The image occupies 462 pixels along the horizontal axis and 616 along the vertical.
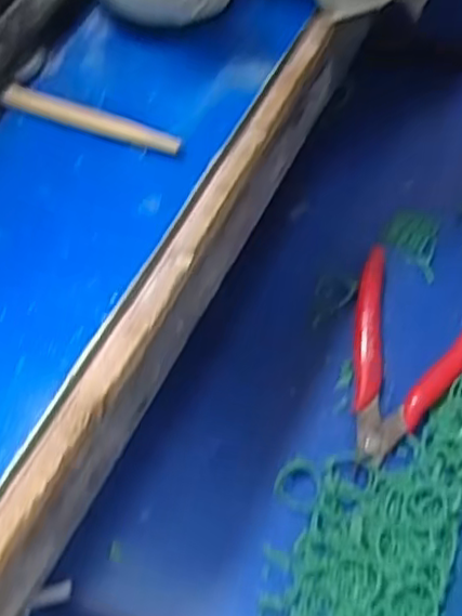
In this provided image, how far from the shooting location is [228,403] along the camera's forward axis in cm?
38.6

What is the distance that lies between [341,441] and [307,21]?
7.97 inches

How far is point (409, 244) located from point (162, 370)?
0.622 feet

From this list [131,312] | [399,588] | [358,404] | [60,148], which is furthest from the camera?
[358,404]

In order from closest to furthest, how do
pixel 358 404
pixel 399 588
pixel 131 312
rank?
pixel 131 312 → pixel 399 588 → pixel 358 404

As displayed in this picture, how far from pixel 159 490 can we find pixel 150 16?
0.732ft

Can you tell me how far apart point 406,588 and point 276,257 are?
7.48 inches

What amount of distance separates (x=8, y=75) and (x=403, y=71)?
24.5cm

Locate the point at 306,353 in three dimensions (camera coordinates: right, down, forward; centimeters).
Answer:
(4.1, 2.5, 39.3)

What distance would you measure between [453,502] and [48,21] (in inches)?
11.29

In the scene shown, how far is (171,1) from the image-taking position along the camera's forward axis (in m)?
0.30

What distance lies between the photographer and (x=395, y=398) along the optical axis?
14.91 inches

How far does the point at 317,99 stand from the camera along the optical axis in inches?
12.97

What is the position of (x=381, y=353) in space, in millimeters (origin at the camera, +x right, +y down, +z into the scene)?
(79, 24, 381)

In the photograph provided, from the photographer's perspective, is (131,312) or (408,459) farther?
(408,459)

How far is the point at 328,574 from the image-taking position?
13.36 inches

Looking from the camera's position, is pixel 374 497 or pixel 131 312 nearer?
pixel 131 312

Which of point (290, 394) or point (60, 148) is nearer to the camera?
point (60, 148)

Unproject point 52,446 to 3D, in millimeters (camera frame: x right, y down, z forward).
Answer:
(-58, 45, 238)

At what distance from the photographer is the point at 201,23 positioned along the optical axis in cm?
30.6

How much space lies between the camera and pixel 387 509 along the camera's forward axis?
354 mm

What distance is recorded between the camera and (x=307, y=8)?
0.31 m

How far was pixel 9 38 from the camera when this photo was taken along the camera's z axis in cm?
30.8
